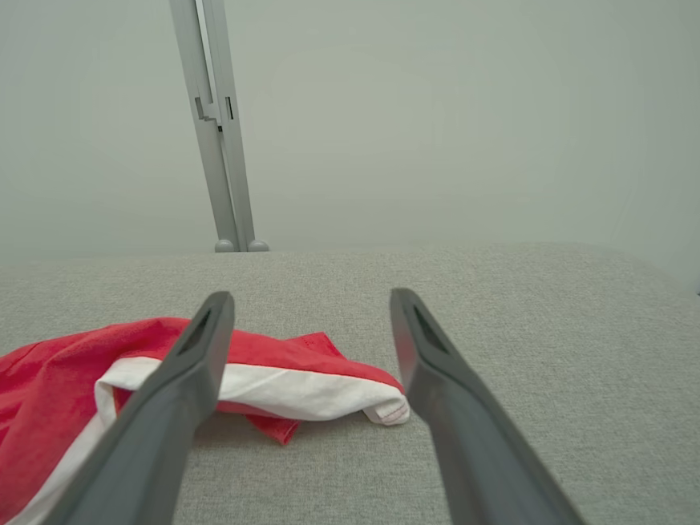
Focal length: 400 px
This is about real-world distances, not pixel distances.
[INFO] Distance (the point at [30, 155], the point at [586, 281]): 34.3 in
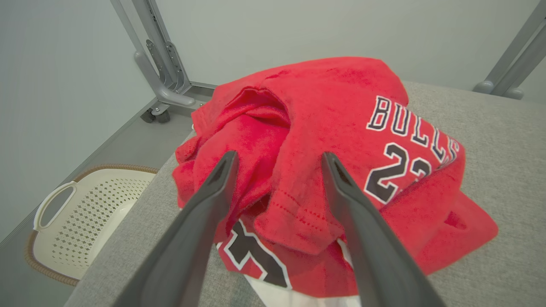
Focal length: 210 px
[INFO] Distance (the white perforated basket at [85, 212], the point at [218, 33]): 24.5 in
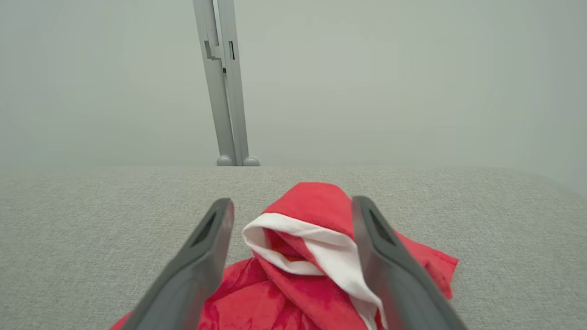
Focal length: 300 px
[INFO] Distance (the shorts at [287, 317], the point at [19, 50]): 33.7 in
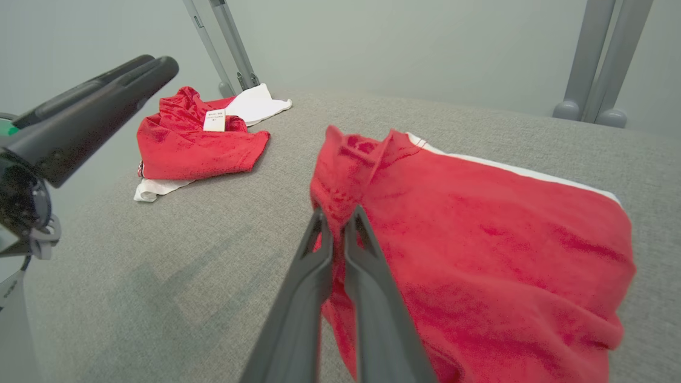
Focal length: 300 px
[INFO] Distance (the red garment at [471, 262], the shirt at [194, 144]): 13.5 in
